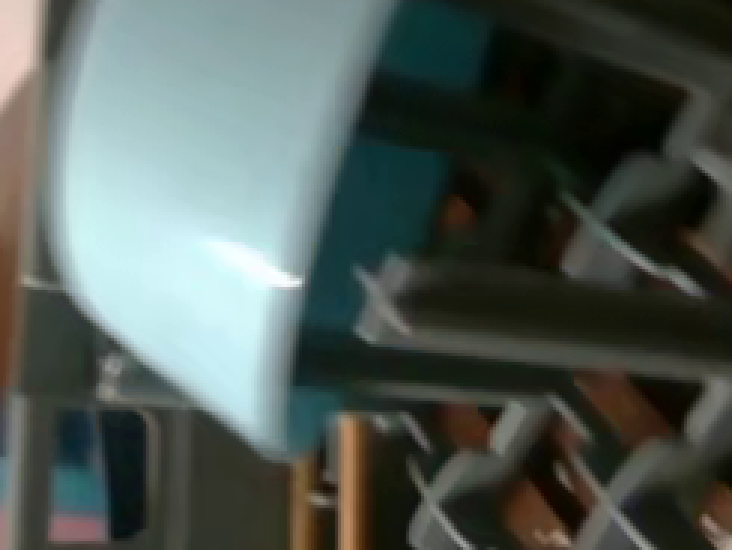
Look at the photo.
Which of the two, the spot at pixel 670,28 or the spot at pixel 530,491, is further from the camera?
The spot at pixel 530,491 is more distant.

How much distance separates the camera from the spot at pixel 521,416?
The camera is 21.6 cm from the spot at pixel 521,416.

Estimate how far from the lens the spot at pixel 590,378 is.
Roughly 20.4 cm from the viewpoint.

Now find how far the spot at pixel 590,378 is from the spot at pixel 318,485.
roughly 9.9 cm

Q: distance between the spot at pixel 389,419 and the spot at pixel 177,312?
Roughly 12.0 cm.

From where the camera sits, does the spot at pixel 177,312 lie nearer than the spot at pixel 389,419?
Yep.

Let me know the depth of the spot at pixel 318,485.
Its depth is about 27.3 cm.

